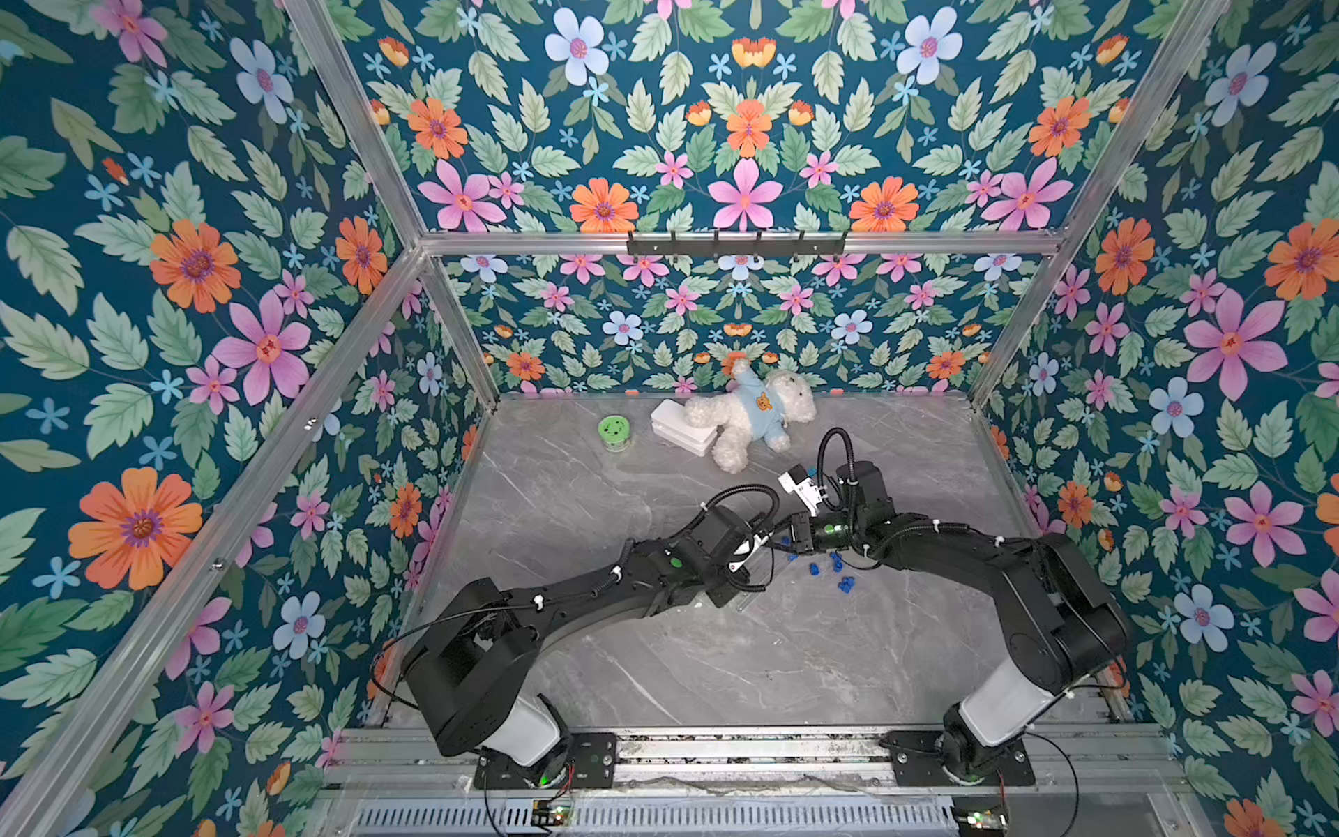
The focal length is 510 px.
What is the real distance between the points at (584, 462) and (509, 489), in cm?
16.2
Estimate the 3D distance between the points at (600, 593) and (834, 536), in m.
0.412
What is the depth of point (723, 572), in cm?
72.7
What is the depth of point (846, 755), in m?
0.763
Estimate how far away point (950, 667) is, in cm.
84.3
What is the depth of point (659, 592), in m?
0.584
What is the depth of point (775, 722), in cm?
79.3
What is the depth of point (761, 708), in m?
0.805
